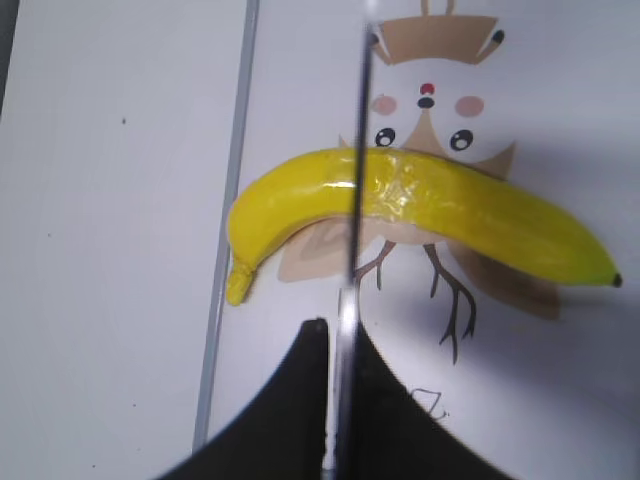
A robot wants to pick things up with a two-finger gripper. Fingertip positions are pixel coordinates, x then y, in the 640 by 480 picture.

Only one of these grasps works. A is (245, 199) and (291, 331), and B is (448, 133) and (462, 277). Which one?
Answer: B

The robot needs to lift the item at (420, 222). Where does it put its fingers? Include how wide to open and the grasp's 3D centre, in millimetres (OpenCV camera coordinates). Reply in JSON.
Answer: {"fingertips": [[379, 126], [391, 249]], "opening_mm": 62, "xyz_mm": [31, -19, 243]}

